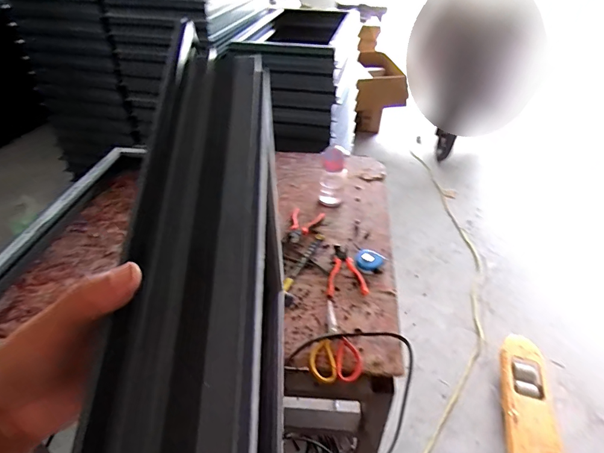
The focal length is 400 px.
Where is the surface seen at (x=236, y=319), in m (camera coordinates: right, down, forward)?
(-0.040, 0.057, 0.248)

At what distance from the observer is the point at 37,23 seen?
1.857m

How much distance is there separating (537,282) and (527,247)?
272 mm

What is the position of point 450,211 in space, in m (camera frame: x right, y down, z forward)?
(0.916, -0.091, 2.477)

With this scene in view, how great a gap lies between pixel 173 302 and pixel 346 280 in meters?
0.818

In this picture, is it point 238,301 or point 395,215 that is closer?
point 238,301

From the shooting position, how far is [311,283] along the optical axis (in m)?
1.018

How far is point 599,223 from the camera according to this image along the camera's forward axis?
7.690 feet

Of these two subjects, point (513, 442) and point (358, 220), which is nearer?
point (358, 220)

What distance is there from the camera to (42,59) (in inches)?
85.01

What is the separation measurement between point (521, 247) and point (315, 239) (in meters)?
1.616

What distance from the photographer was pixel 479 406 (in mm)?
1540

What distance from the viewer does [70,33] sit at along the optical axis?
1.710 m

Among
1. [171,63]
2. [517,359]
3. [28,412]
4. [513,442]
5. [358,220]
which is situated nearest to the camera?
[28,412]

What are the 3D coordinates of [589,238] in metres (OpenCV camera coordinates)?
(1.628, 0.066, 2.274)

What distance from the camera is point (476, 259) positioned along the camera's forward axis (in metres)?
2.138

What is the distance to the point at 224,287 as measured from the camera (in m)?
0.263

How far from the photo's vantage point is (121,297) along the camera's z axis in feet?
0.713

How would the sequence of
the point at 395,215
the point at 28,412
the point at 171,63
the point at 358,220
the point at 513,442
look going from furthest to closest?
the point at 395,215 → the point at 513,442 → the point at 358,220 → the point at 171,63 → the point at 28,412

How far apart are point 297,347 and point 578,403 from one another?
1320 millimetres

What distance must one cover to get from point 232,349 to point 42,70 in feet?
8.265

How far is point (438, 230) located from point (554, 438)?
116.2 centimetres

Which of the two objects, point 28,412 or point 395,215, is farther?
point 395,215
